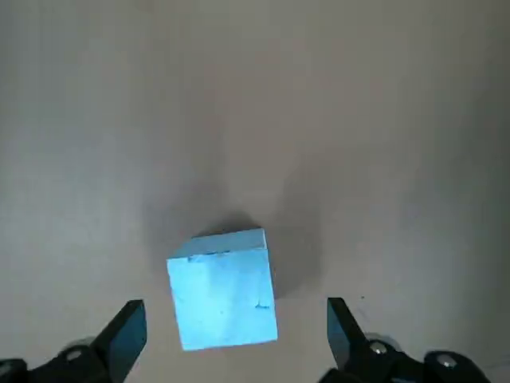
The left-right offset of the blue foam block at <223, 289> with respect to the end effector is 1 cm left.
